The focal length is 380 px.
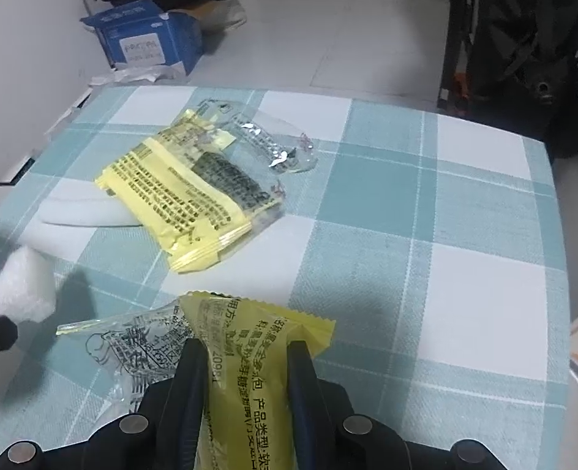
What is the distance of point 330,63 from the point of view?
1.165 m

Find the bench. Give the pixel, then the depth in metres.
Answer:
(452, 258), 0.195 metres

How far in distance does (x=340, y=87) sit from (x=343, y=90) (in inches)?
0.97

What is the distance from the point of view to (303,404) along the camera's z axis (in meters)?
0.082

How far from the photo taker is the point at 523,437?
131 millimetres

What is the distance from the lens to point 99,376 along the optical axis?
0.171m

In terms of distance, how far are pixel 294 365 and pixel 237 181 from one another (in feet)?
0.464

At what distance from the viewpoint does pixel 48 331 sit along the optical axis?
0.616 feet

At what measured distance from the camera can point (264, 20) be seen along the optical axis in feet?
4.874

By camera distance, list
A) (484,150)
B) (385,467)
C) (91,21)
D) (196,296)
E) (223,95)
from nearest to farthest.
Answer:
(385,467) < (196,296) < (484,150) < (223,95) < (91,21)

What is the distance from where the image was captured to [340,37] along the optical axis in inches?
51.29

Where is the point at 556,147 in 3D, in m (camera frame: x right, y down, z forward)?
(0.315, -0.104, 0.351)

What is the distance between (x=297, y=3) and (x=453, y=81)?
1.100 metres

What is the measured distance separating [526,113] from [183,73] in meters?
1.132

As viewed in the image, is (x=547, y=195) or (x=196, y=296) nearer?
(x=196, y=296)

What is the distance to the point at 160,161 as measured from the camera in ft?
0.757

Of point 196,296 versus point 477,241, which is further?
point 477,241

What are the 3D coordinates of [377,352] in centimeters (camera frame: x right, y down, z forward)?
(4.3, 5.5, 17.0)
